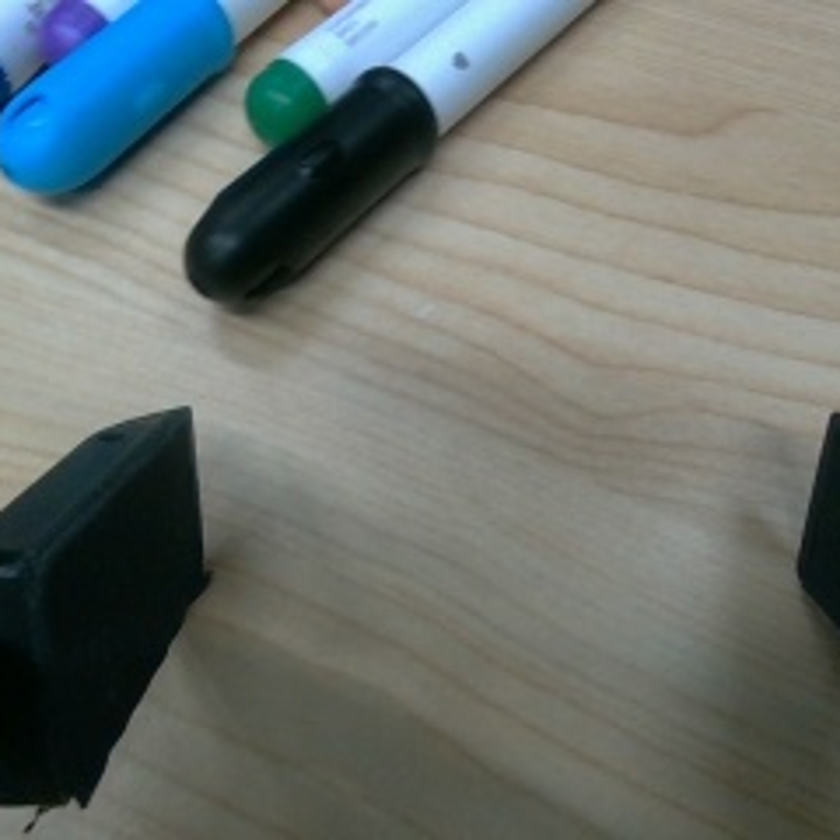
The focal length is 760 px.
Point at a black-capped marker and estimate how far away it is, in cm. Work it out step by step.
Position in the image: (285, 211)
Edge pixels: (347, 91), (417, 169)
Size in the image = sqrt((417 - 347)**2 + (169 - 91)**2) = 105 px
Physical size ~ 1.6 cm
Depth = focal length * physical size / size in the image = 760 * 1.6 / 105 = 11.6 cm
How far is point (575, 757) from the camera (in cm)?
9.0
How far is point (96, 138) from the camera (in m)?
0.12
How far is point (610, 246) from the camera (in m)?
0.13
